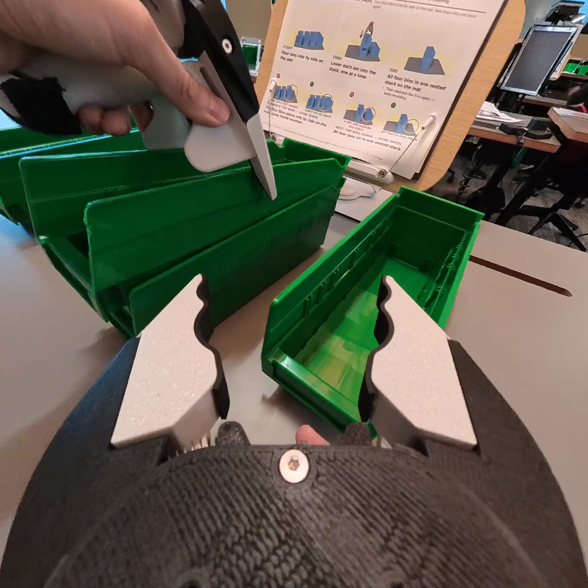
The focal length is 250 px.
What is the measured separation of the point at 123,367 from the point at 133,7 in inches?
6.12

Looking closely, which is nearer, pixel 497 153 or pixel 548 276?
pixel 548 276

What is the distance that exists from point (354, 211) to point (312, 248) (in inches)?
6.91

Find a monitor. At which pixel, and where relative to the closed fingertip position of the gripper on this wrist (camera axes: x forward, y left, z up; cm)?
[537, 60], offset (145.2, -158.7, 150.5)

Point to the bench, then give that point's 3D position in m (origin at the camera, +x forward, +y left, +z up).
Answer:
(509, 334), at (0.307, -0.268, -0.050)

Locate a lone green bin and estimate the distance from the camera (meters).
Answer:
[366,286], 0.340 meters

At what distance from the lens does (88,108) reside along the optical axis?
5.63 inches

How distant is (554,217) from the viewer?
189.5cm

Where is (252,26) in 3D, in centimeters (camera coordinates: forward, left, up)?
(150.6, 25.5, 163.5)

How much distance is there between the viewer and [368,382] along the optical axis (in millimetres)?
72

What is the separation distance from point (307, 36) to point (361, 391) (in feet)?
1.676

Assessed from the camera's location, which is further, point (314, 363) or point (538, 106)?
point (538, 106)

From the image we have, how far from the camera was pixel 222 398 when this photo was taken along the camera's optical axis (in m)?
0.074

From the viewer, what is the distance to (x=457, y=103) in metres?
0.319

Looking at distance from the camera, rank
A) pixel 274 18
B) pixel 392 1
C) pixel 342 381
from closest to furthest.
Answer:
1. pixel 342 381
2. pixel 392 1
3. pixel 274 18

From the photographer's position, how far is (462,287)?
35.8 cm

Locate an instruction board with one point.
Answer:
[375,79]

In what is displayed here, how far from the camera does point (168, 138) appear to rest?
216mm

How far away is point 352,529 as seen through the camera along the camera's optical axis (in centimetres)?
4.2

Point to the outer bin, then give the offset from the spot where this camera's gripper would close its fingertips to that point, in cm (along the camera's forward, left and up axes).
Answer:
[229, 264], offset (7.3, 5.9, 1.3)

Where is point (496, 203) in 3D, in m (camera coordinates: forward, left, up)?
(1.751, -1.436, 0.640)

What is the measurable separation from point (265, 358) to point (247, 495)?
15.3 centimetres
